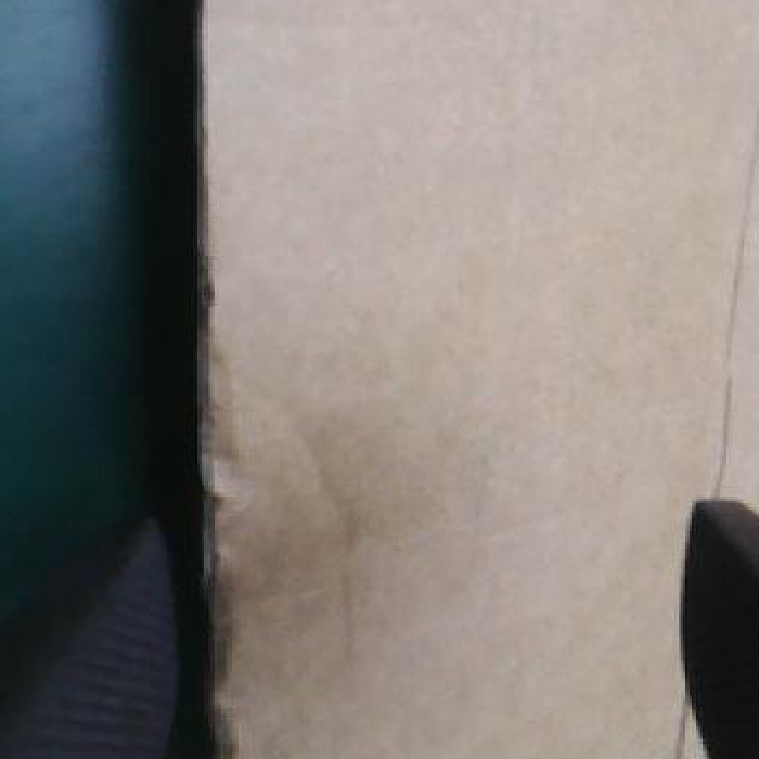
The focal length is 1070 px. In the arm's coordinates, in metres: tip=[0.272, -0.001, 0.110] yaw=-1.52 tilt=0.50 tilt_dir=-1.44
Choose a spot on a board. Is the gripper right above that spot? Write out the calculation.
Board: at (493, 165)
Spot straight below the gripper: (330, 487)
Gap right in the picture ≈ 0.029 m
Gap up in the picture ≈ 0.040 m
Picture right, in the arm's axes = (cos(yaw), sin(yaw)) = (cos(-1.52), sin(-1.52)) = (0.051, -0.999)
Picture up, in the arm's axes = (-sin(yaw), cos(yaw)) = (0.999, 0.051)
Move = gap right * picture right + gap up * picture up = 0.029 * (0.051, -0.999) + 0.040 * (0.999, 0.051) = (0.041, -0.027) m
Target = tip + move = (0.272, -0.001) + (0.041, -0.027) = (0.313, -0.028) m
Length of the move = sqrt(0.041^2 + (-0.027)^2) = 0.049 m
Lined up (within 0.02 m)? 0.049 >= 0.02, so no
